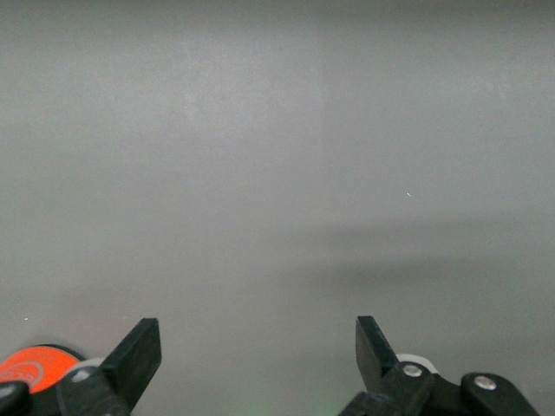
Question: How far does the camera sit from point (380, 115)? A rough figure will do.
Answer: 53 cm

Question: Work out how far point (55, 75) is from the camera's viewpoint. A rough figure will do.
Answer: 53 cm

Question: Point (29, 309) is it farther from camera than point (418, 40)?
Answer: yes

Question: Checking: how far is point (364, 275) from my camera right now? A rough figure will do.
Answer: 58 cm

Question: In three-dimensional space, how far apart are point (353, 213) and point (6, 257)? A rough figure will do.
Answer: 61 cm

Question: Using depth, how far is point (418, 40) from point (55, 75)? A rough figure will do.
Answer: 57 cm

